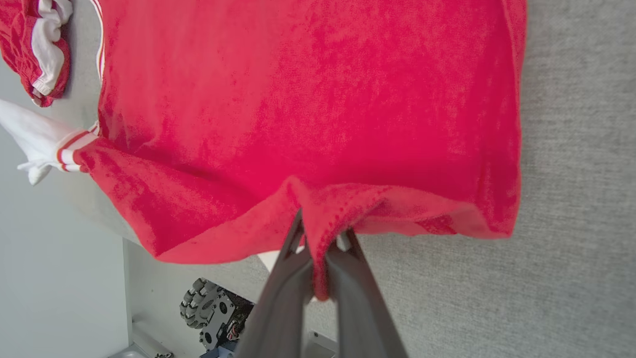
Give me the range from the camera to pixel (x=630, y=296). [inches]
4.4 inches.
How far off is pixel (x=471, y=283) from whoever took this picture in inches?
5.7 inches.
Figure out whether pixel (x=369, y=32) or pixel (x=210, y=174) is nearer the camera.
Pixel (x=369, y=32).
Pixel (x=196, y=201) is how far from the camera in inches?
8.0 inches.
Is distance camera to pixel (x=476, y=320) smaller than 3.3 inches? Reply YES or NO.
NO.
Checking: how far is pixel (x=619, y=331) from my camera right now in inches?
4.6 inches.
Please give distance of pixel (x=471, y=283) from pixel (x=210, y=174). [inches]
7.2 inches.
